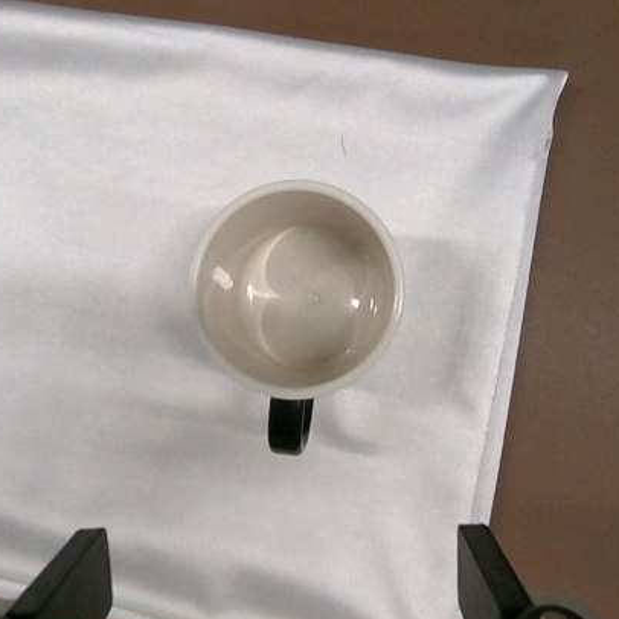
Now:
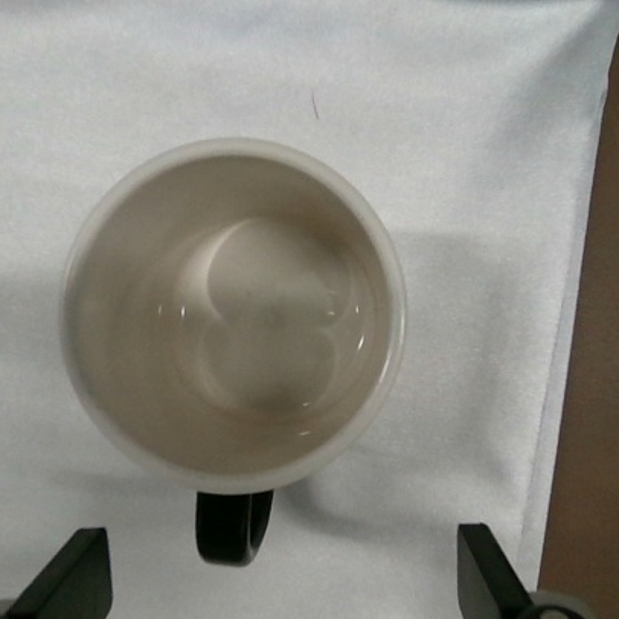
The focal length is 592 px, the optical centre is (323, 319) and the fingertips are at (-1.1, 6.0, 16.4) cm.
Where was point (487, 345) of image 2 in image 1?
[462, 317]
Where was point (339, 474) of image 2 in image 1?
[356, 409]
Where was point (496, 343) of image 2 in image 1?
[468, 316]
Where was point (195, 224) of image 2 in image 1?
[261, 230]
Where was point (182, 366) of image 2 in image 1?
[248, 328]
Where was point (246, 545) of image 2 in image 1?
[299, 440]
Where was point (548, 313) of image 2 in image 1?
[504, 295]
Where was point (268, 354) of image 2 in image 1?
[308, 321]
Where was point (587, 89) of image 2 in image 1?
[534, 140]
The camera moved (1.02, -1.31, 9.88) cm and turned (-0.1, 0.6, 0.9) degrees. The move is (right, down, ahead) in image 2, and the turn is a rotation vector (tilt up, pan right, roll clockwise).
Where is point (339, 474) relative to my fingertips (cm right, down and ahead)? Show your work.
In image 1: (356, 409)
Lens distortion: small
With the camera's turn undone = (356, 409) rotated by (0.1, -0.6, -0.9) degrees = (351, 407)
Parallax in y = 407 − 474 = -67 px
Pixels from centre = 407 − 319 = 88 px
Depth = (focal length × move down − pixels from centre × move ahead) ÷ parallax = (592 × (-1.31) − 88 × 9.88) ÷ (-67) = (-775.52 − 869.44) ÷ (-67) = -1644.96 ÷ (-67) = 24.6 cm
Right of the camera = (x − centre x) × depth ÷ focal length = (339 − 323) × 24.6 ÷ 592 = 0.7 cm
Down from the camera = (y − centre y) × depth ÷ focal length = (474 − 319) × 24.6 ÷ 592 = 6.4 cm
From the fingertips = (right, down, depth) − fingertips = (0.7, 6.4, 24.6) − (-1.1, 6.0, 16.4) = (1.8, 0.4, 8.2) cm
Is that point where the fingertips would close? no
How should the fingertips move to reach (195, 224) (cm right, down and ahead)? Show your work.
In image 1: (261, 230)
Lens distortion: small
With the camera's turn undone = (261, 230) rotated by (0.1, -0.6, -0.9) degrees = (253, 230)
Parallax in x = 253 − 195 = 58 px
Pixels from centre = 253 − 323 = -70 px
Depth = (focal length × move right − pixels from centre × move ahead) ÷ parallax = (592 × 1.02 − (-70) × 9.88) ÷ 58 = (603.84 − (-691.6)) ÷ 58 = 1295.44 ÷ 58 = 22.3 cm
Right of the camera = (x − centre x) × depth ÷ focal length = (195 − 323) × 22.3 ÷ 592 = -4.8 cm
Down from the camera = (y − centre y) × depth ÷ focal length = (224 − 319) × 22.3 ÷ 592 = -3.6 cm
From the fingertips = (right, down, depth) − fingertips = (-4.8, -3.6, 22.3) − (-1.1, 6.0, 16.4) = (-3.7, -9.6, 5.9) cm
Is that point where the fingertips would close? no
